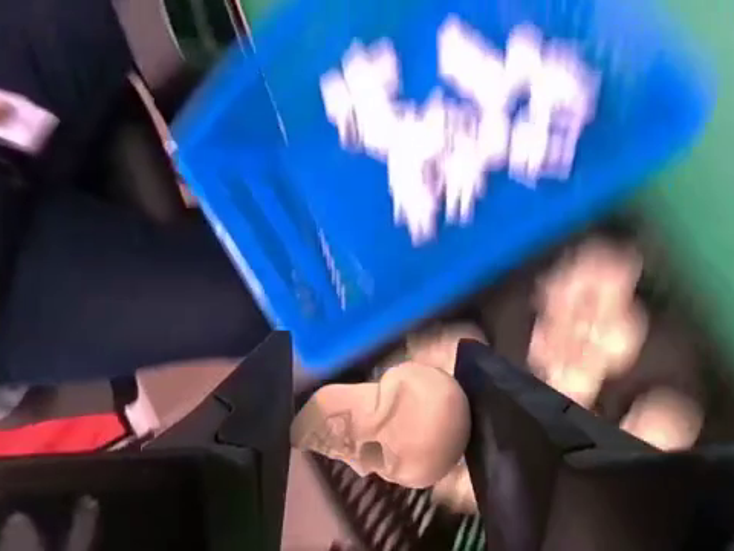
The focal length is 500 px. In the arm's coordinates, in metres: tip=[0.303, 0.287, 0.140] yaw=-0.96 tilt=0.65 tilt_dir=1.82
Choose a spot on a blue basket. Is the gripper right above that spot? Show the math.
Blue basket: pixel (347, 282)
Where the gripper would land: (510, 293)
Gap right in the picture: about -0.070 m
Gap up in the picture: about -0.001 m
Picture right, in the arm's axes = (cos(yaw), sin(yaw)) = (cos(-0.96), sin(-0.96)) = (0.574, -0.819)
Picture up, in the arm's axes = (-sin(yaw), cos(yaw)) = (0.819, 0.574)
Move = gap right * picture right + gap up * picture up = -0.070 * (0.574, -0.819) + (-0.001) * (0.819, 0.574) = (-0.041, 0.057) m
Goal = tip + move = (0.303, 0.287) + (-0.041, 0.057) = (0.262, 0.344) m
Distance to move = sqrt((-0.041)^2 + 0.057^2) = 0.070 m
Lined up (within 0.02 m)? 0.070 >= 0.02, so no
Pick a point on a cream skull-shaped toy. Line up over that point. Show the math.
Cream skull-shaped toy: pixel (389, 426)
Where the gripper would land: (510, 293)
Gap right in the picture: about 0.012 m (measured in the arm's xy plane; from this camera angle, the point appears left of the landing spot)
Gap up in the picture: about -0.006 m
Picture right, in the arm's axes = (cos(yaw), sin(yaw)) = (cos(-0.96), sin(-0.96)) = (0.574, -0.819)
Picture up, in the arm's axes = (-sin(yaw), cos(yaw)) = (0.819, 0.574)
Move = gap right * picture right + gap up * picture up = 0.012 * (0.574, -0.819) + (-0.006) * (0.819, 0.574) = (0.002, -0.013) m
Goal = tip + move = (0.303, 0.287) + (0.002, -0.013) = (0.305, 0.274) m
Distance to move = sqrt(0.002^2 + (-0.013)^2) = 0.013 m
Lined up already (within 0.02 m)? 0.013 < 0.02, so yes
